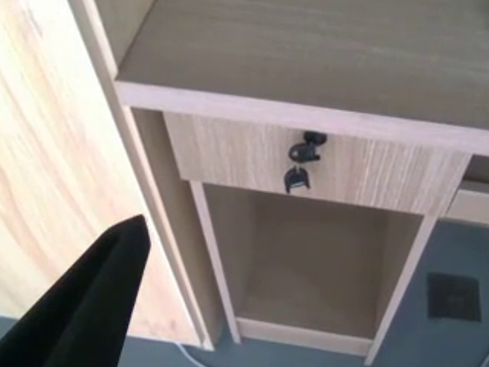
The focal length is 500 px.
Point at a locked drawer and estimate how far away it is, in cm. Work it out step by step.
Pixel: (375, 173)
Endpoints: (173, 146), (458, 185)
Size in the image = √((458 − 173)² + (185 − 146)²) = 288 px
Real size ≈ 28.7 cm
Depth = focal length × real size ÷ size in the image = 500 × 28.7 ÷ 288 = 49.8 cm
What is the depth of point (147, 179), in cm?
54.2
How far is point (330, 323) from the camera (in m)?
0.931
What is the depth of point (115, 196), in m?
0.555
